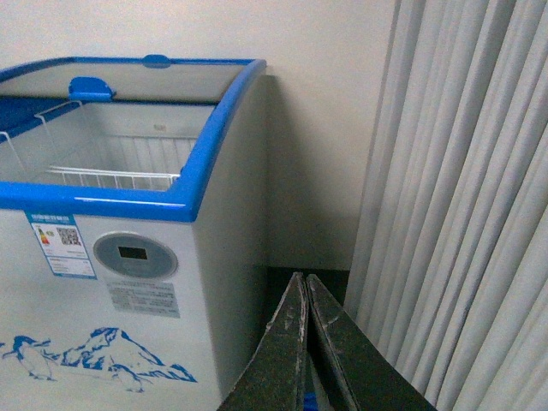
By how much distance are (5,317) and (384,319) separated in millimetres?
653

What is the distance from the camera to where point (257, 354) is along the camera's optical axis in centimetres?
6.8

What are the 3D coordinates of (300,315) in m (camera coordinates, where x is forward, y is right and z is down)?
(0.078, 0.006, 0.024)

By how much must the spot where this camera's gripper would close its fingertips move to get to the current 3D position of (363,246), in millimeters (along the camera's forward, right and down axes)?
(673, 194, 60)

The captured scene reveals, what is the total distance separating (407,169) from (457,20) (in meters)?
0.237

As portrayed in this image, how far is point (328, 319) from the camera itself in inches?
3.03

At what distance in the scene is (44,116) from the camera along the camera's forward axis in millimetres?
673

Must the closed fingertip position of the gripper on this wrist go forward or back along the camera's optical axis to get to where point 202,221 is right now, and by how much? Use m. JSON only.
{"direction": "forward", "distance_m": 0.285}

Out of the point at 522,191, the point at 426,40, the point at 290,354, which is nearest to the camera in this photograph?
the point at 290,354

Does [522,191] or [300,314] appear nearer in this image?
[300,314]

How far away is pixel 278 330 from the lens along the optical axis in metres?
0.074

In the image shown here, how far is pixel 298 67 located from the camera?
0.763 meters

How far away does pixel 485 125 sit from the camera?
1.301 feet

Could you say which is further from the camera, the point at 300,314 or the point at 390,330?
the point at 390,330

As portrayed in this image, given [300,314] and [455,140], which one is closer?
[300,314]

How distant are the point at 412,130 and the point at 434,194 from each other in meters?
0.132

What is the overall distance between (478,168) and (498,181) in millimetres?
33

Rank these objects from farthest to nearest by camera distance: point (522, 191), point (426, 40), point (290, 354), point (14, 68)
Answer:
point (14, 68), point (426, 40), point (522, 191), point (290, 354)

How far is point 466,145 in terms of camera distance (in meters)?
0.438

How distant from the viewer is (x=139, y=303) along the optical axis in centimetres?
42.9

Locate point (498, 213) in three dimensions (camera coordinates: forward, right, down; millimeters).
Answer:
(387, 257, 5)

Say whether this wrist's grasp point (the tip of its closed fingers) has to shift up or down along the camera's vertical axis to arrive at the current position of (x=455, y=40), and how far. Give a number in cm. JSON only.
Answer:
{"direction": "up", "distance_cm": 24.3}

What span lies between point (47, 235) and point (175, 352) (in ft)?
0.769

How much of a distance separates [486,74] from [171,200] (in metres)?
0.386

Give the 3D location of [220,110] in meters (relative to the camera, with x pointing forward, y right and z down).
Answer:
(0.505, -0.080, -0.146)

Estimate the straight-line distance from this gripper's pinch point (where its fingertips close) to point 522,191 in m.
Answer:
0.364

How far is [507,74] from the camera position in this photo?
364 mm
